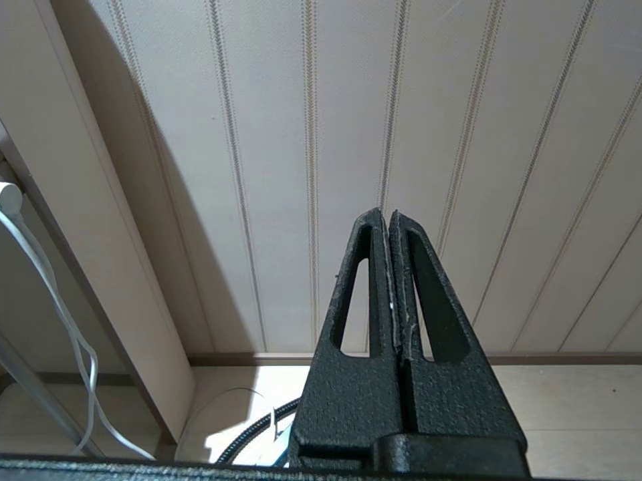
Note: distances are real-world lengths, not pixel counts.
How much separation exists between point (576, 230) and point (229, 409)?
82.5cm

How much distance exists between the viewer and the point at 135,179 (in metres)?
0.753

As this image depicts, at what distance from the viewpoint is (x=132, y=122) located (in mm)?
682

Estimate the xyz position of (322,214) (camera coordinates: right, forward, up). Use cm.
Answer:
(0.4, 77.0, 4.7)

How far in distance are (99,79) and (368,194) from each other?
0.436 m

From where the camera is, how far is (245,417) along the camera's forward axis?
0.998 metres

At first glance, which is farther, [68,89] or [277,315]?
[277,315]

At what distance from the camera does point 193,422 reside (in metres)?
0.998

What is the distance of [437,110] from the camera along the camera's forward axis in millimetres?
618

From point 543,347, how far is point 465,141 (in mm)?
588

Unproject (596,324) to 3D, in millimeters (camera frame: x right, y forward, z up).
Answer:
(596, 895, -181)

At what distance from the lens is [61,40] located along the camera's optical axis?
565mm

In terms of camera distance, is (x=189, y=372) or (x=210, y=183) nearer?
(x=210, y=183)

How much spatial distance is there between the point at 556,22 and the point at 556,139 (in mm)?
169

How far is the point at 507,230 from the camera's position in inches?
29.54

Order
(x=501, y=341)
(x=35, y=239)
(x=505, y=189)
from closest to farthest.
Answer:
(x=35, y=239) < (x=505, y=189) < (x=501, y=341)

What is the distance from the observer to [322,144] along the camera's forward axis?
676mm

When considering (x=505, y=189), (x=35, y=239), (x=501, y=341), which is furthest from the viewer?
(x=501, y=341)

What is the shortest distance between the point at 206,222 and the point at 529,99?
569mm

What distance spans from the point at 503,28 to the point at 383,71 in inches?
6.33

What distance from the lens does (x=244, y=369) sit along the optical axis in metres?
1.082

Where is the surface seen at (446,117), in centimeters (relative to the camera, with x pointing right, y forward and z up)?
(18.4, 62.4, 18.0)

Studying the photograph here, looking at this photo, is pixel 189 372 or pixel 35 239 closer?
pixel 35 239
